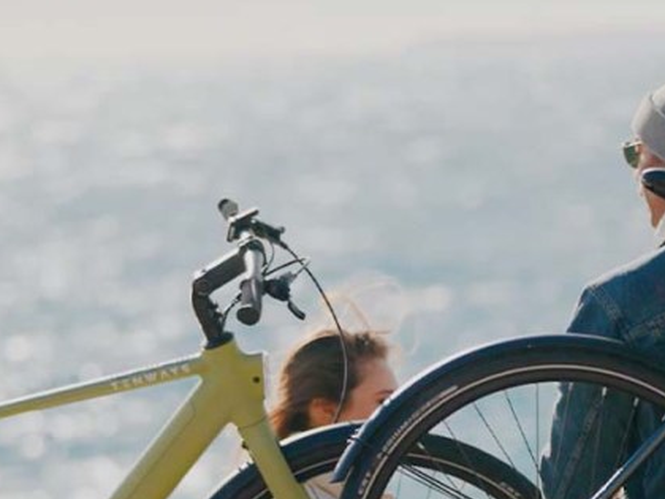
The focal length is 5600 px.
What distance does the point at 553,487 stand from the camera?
10.4 metres

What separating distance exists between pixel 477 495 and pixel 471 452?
90 millimetres

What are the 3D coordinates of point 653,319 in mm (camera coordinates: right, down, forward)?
(596, 129, 10403)

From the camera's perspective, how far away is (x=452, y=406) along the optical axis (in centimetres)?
1007

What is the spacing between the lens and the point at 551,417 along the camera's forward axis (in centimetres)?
1046

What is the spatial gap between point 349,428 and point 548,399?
106cm

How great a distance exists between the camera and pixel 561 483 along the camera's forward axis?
1035 cm

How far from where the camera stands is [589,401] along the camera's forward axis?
10.3 m

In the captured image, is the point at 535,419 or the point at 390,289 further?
the point at 390,289

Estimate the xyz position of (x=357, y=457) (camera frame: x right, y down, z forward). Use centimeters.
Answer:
(4, 37, 1000)

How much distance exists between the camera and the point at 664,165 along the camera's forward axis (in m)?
10.9

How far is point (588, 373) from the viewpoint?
1009 cm

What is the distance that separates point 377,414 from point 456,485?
0.79m

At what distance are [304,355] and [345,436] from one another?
1.25m

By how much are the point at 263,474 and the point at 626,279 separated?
1.16 meters

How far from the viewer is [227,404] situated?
1135 cm

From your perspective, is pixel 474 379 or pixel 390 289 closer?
pixel 474 379

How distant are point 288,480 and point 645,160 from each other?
100 cm

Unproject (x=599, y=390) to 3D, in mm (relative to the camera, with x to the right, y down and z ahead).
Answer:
(489, 258, 10256)

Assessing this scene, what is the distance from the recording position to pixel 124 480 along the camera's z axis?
459 inches
